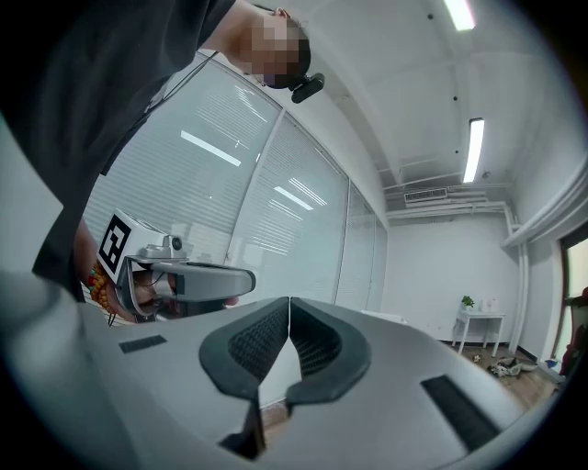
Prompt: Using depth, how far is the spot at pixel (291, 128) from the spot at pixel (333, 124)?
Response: approx. 0.871 m

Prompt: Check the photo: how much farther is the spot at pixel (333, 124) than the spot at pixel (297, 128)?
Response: approx. 0.420 m

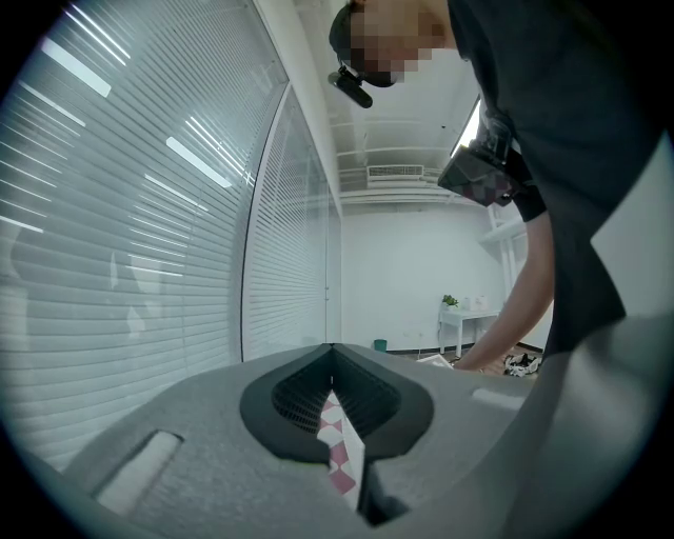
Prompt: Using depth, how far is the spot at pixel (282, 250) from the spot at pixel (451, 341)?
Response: approx. 3.119 m

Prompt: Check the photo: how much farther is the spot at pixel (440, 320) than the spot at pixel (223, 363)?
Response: approx. 2.061 m

